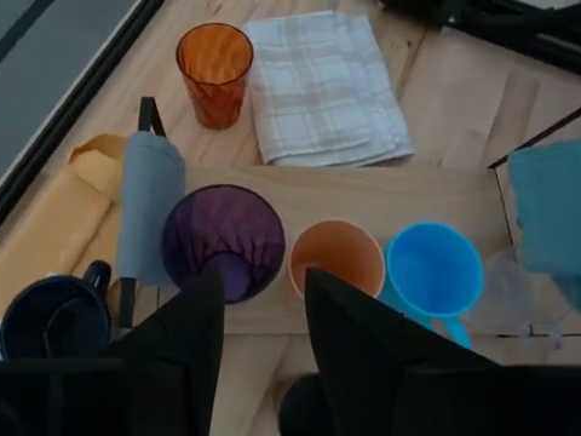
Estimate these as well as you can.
To get my fingers lined up with the yellow cloth at (52, 260), which way and how far do I move sideways?
(A) left 23.4 centimetres (B) right 23.4 centimetres
Answer: (A) left 23.4 centimetres
To get my fingers lined up with the dark navy mug at (55, 320), which way and how far do I move sideways?
(A) left 22.1 centimetres (B) right 22.1 centimetres
Answer: (A) left 22.1 centimetres
Along the approach direction, how far is the yellow cloth at (52, 260) past the fingertips?
(A) 33.2 centimetres (B) 71.7 centimetres (C) 15.4 centimetres (D) 7.1 centimetres
Answer: (A) 33.2 centimetres
From this vantage point, how far off is the dark navy mug at (55, 320)?
(A) 115.9 centimetres (B) 45.1 centimetres (C) 28.2 centimetres (D) 72.3 centimetres
Answer: (B) 45.1 centimetres
